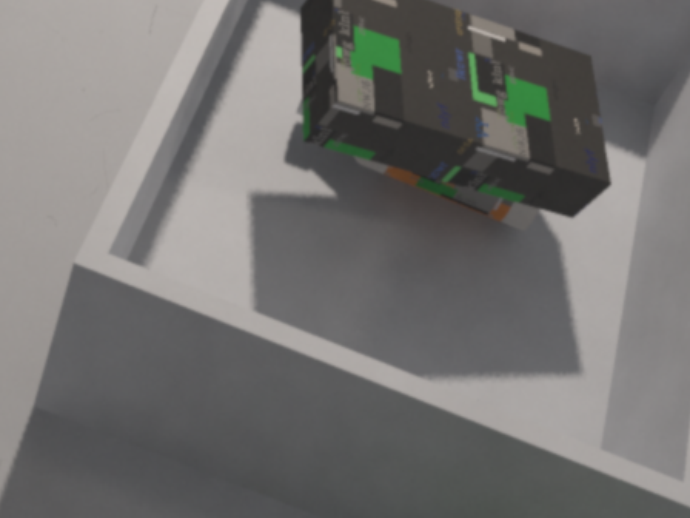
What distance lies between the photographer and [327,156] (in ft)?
2.968

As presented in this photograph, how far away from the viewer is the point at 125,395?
0.725 meters

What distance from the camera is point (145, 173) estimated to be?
0.702 m

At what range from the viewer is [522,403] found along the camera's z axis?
83.9 centimetres

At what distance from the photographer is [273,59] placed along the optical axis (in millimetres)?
940

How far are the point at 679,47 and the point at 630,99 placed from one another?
0.179ft

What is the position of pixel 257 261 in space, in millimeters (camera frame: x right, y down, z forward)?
(-48, 1, 842)

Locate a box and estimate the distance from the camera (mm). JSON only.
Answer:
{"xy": [450, 96], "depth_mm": 803}

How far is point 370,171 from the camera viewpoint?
2.978 feet

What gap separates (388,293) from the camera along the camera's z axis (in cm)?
85.6

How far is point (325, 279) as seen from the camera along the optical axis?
849mm

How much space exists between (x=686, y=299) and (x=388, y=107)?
0.603 feet

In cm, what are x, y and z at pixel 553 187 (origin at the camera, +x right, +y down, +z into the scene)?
(11.4, -3.9, 83.2)
